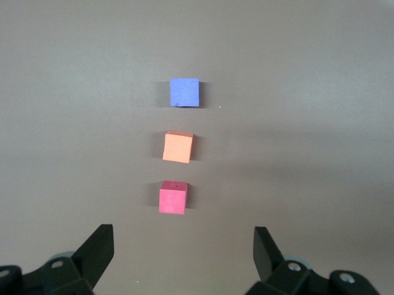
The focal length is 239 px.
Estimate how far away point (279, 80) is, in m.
0.559
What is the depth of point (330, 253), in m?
0.635
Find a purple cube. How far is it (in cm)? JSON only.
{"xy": [185, 92], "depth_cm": 51.3}
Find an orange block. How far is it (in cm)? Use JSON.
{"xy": [178, 146], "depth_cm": 53.0}
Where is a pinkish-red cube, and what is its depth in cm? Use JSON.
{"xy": [173, 197], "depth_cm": 55.6}
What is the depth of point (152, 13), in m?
0.538
